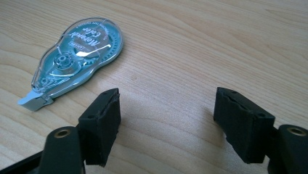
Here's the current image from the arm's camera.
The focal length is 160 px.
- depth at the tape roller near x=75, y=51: 0.124 m
